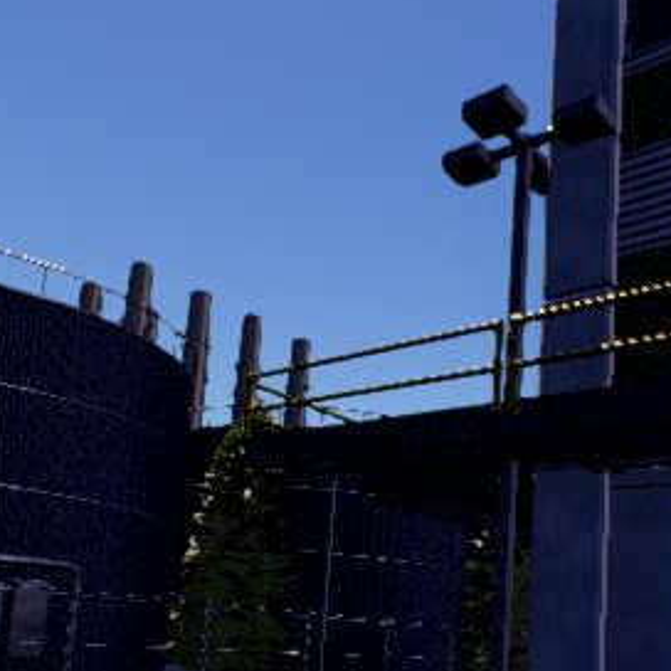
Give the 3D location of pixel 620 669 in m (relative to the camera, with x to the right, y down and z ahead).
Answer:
(3.61, 4.23, 9.43)

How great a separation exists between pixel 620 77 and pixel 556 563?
697cm

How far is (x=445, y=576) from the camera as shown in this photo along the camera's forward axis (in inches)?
1577

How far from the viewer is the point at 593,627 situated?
31.6 ft

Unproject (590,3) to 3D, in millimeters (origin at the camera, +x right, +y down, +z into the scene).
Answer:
(3689, -4598, 13085)

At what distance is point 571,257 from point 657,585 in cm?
472

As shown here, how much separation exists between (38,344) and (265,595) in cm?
1527

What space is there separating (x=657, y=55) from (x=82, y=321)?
19399mm

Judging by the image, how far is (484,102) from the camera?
38.5 feet

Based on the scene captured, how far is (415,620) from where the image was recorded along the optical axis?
3767 centimetres

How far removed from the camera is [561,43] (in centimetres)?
1320

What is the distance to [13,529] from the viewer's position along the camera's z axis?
23.1 meters

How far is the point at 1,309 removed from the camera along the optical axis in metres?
24.8

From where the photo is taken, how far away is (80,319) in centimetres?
2643

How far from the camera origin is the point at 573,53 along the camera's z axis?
1299cm

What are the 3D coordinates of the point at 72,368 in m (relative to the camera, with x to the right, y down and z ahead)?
(-8.58, 1.25, 25.78)
